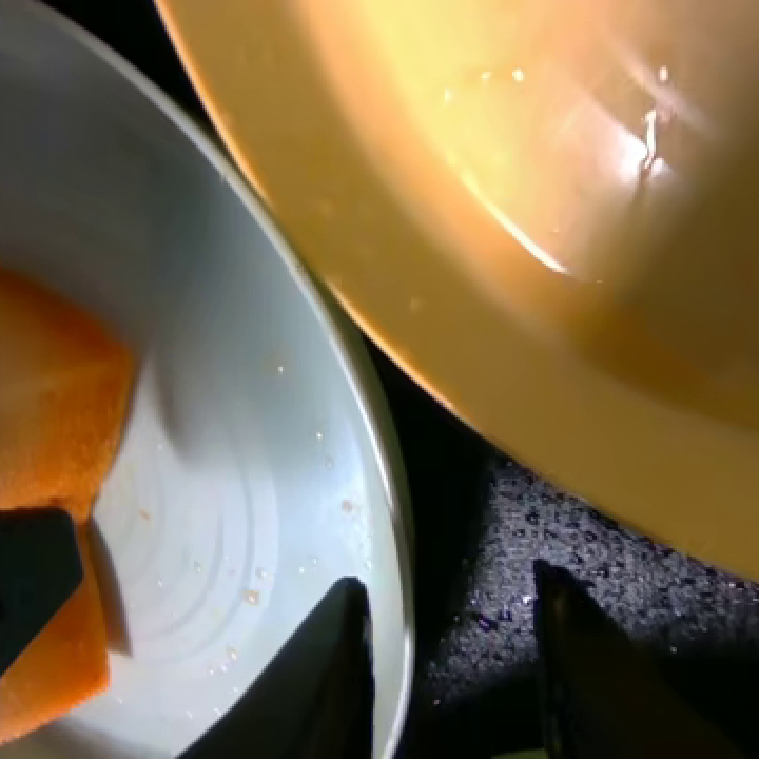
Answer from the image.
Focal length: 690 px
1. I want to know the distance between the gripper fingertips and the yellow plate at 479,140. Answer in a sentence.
The straight-line distance between the gripper tips and the yellow plate at 479,140 is 2.7 in.
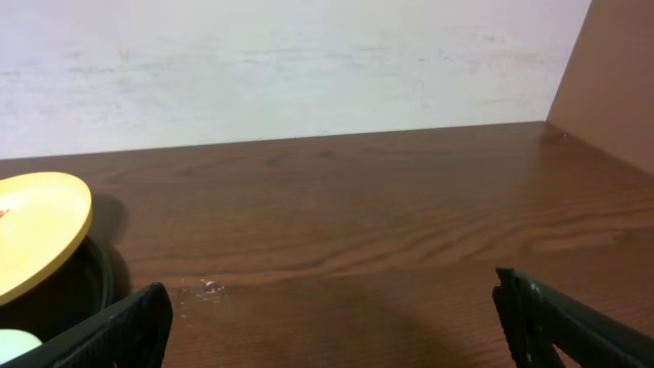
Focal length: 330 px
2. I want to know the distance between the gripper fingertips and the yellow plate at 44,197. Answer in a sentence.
The straight-line distance between the gripper tips and the yellow plate at 44,197 is 17.4 in.
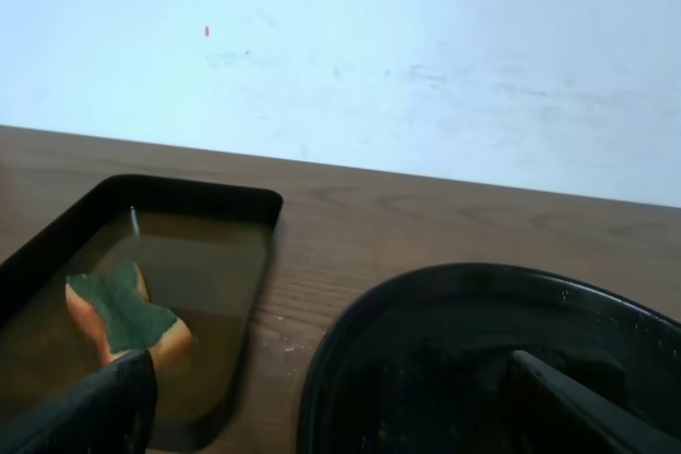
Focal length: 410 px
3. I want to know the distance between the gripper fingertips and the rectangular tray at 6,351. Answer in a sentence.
The straight-line distance between the gripper tips and the rectangular tray at 6,351 is 11.4 in.
